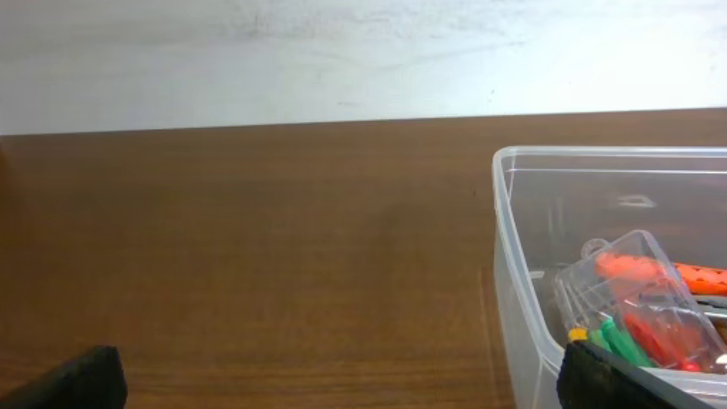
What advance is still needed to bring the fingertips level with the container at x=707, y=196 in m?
about 0.208 metres
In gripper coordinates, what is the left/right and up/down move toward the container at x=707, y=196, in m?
right: 0.245 metres, then down: 0.058 metres
